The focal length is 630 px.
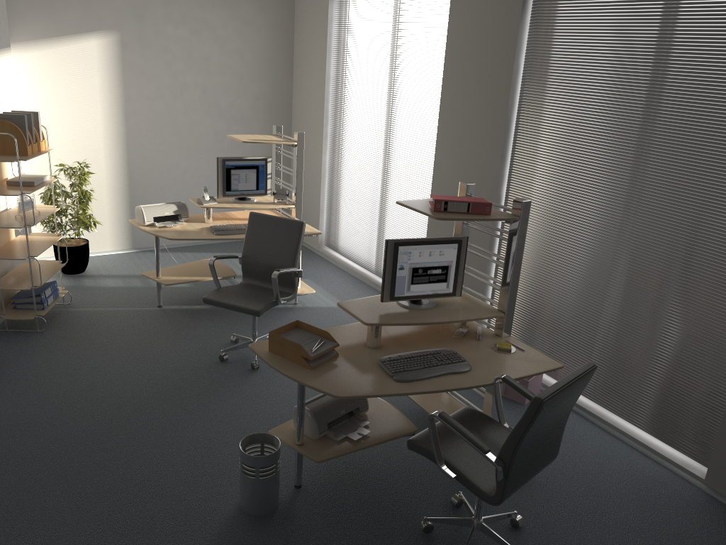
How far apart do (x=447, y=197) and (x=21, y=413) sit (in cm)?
298

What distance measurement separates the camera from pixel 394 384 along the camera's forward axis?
3139 mm

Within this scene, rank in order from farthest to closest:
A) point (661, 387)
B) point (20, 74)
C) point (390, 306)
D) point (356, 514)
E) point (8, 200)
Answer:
point (20, 74)
point (8, 200)
point (661, 387)
point (390, 306)
point (356, 514)

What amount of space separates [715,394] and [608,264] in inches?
39.7

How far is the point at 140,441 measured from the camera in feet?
12.4

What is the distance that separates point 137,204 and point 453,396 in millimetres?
4429

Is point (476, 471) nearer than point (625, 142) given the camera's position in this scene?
Yes

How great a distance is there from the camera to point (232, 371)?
4654 millimetres

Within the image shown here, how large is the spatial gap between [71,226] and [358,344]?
4.49 metres

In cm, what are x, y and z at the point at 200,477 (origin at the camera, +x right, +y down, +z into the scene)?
(-90, 114, 350)

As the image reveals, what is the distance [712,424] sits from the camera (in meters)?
3.69

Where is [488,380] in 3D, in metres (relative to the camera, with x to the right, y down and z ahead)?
(0.65, 0.56, 3.24)

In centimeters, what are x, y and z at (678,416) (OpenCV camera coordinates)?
(194, 89, 386)

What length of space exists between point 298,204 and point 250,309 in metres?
1.75

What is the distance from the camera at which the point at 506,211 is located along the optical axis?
192 inches

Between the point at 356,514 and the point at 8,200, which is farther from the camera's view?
the point at 8,200

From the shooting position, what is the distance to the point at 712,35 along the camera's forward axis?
341cm

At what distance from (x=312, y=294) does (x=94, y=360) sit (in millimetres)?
2185

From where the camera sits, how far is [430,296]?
12.2ft

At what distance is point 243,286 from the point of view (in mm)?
4931

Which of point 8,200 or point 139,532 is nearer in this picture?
point 139,532

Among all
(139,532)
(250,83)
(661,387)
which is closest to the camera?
(139,532)

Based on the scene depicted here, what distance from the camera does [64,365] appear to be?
15.0 ft
